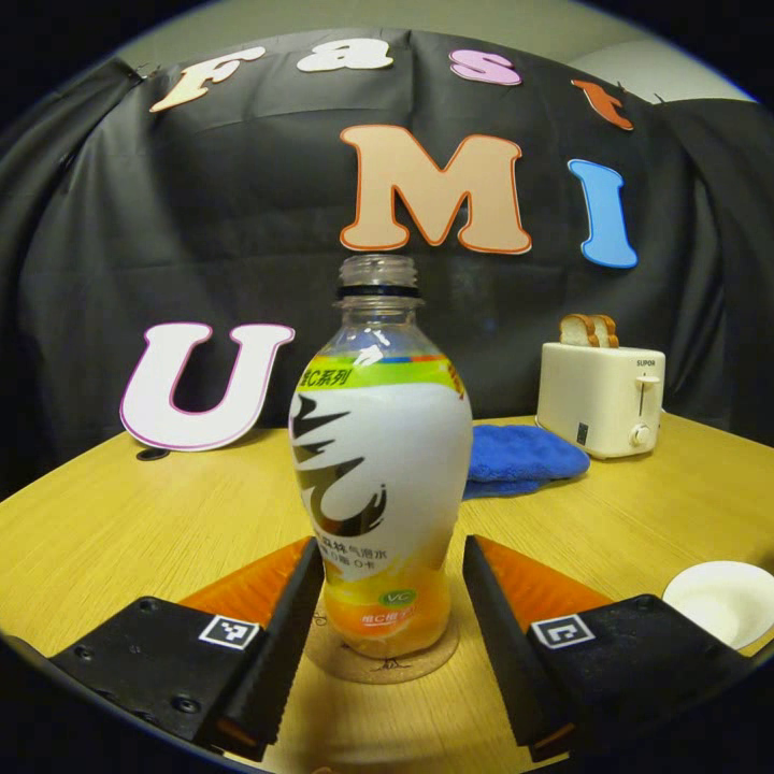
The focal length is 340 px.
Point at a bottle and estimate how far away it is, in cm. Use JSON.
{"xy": [378, 404], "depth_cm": 9.5}
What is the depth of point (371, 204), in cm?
50.5
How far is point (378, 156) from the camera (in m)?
0.48
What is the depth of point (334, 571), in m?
0.12
